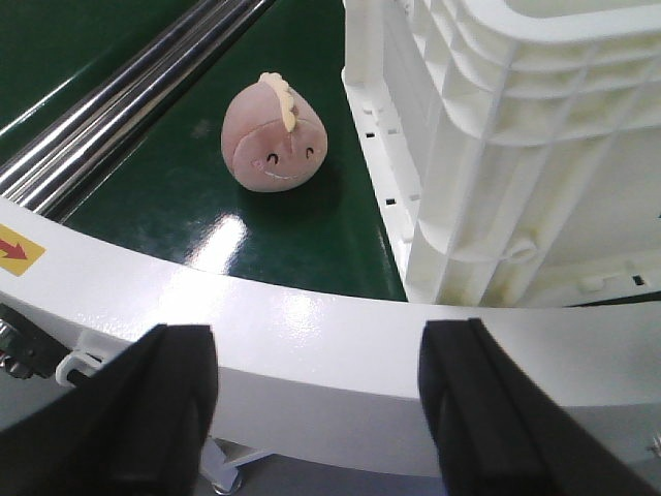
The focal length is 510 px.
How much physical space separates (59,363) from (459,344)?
39.3 centimetres

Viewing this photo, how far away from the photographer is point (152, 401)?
0.085m

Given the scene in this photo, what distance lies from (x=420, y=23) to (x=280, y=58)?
32.1 cm

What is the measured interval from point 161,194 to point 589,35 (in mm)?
354

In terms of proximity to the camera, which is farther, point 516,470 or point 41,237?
point 41,237

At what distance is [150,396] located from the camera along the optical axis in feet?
0.282

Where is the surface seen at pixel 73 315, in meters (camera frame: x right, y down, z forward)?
(-0.154, 0.058, 0.327)

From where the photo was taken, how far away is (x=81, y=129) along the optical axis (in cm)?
49.6

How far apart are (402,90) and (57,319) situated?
0.293m

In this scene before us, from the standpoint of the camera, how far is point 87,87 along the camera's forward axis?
531 mm

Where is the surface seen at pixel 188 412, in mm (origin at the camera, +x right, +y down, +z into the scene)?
(-21, 31, 85)

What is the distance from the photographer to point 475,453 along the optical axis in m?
0.075

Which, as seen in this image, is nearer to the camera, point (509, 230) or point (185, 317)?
point (509, 230)

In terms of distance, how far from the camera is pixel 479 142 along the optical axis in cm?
21.4

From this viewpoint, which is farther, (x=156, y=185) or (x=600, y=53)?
(x=156, y=185)

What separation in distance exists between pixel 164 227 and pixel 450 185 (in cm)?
25.0

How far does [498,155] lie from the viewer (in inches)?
8.76

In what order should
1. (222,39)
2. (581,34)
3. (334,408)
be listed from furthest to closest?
(222,39) > (334,408) > (581,34)

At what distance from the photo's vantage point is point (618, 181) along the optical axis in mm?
251

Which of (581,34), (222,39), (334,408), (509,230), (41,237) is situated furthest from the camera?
(222,39)

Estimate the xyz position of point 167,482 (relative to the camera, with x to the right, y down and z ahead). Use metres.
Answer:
(-0.020, 0.036, 0.071)

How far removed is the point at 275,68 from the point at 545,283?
13.56 inches

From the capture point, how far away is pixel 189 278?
33.8cm
